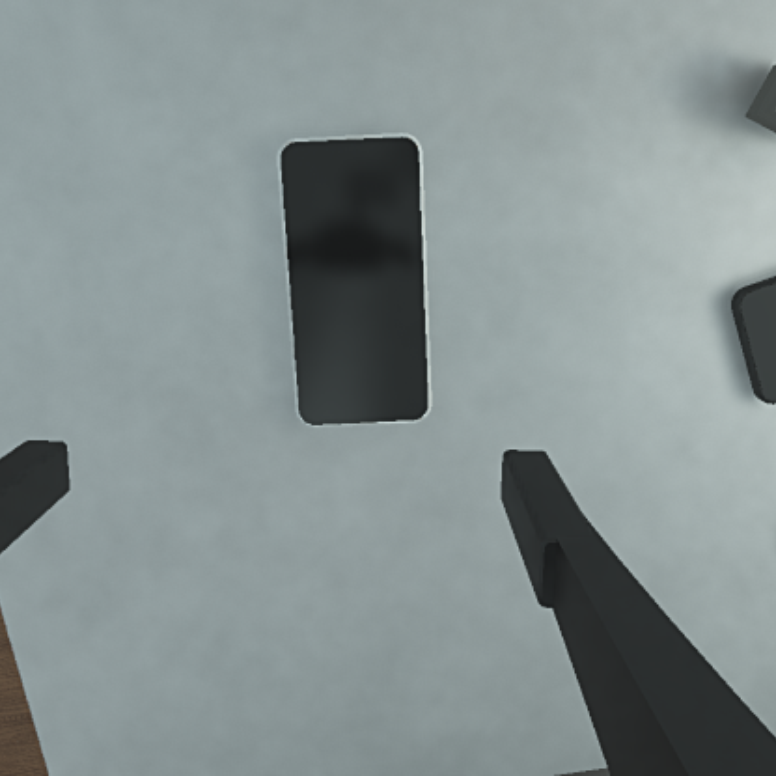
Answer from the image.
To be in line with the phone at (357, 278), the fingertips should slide 0.005 m to the right.
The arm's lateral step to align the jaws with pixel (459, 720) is 0.066 m to the right.
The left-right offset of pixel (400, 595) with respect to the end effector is 0.029 m to the right.
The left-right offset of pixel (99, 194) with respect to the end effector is 0.132 m to the left.
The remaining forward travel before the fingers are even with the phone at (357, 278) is 0.233 m.
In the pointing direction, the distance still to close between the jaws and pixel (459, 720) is 0.245 m.
